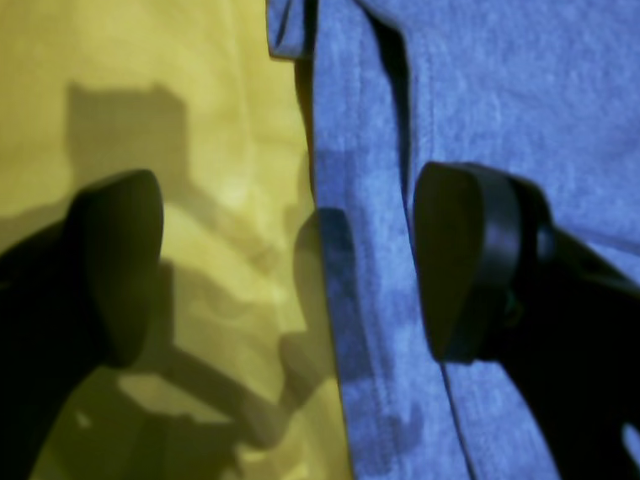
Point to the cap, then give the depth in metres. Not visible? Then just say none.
none
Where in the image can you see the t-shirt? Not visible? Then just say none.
(x=592, y=88)
